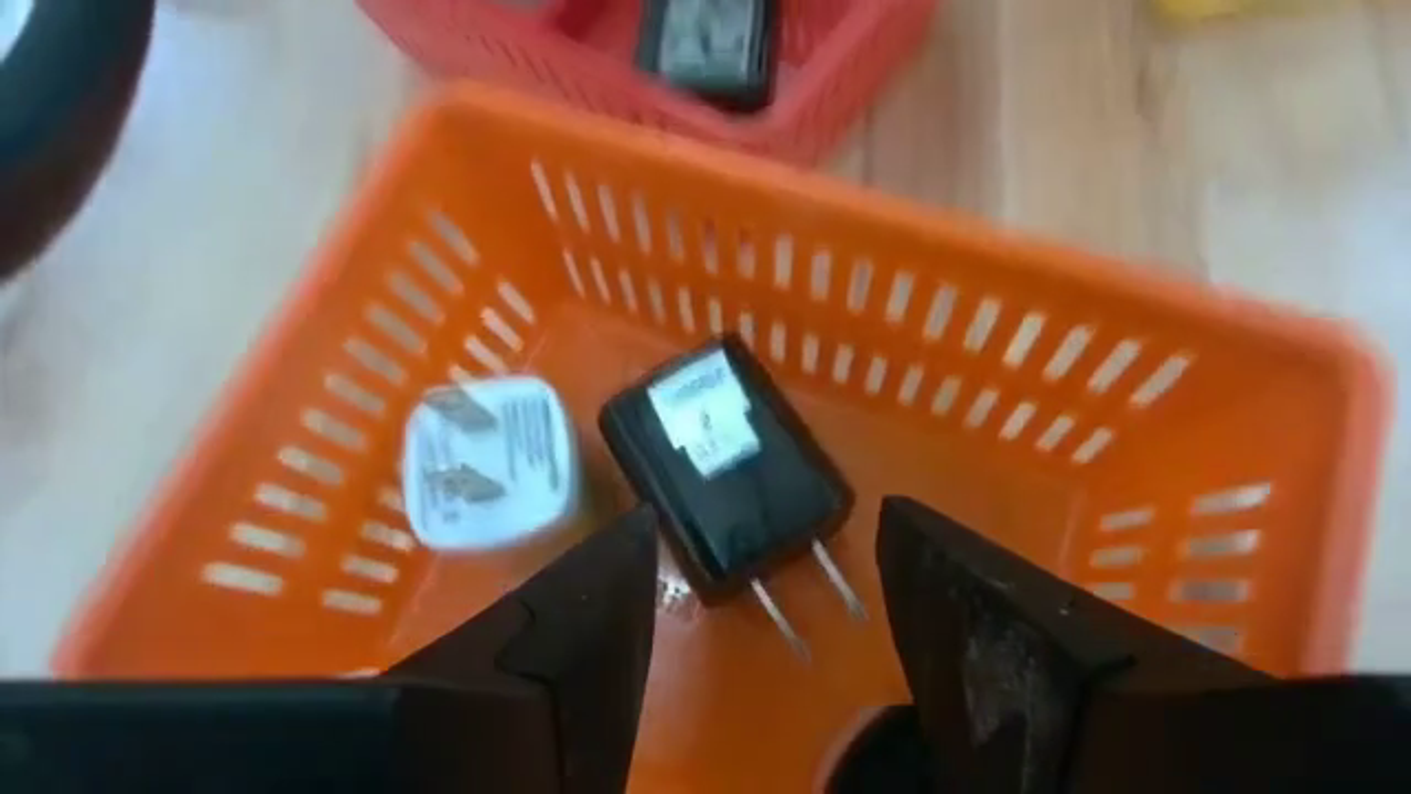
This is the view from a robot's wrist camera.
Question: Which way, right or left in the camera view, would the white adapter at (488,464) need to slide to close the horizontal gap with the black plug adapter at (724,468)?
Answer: right

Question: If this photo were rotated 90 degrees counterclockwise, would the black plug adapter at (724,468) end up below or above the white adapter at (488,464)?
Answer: above

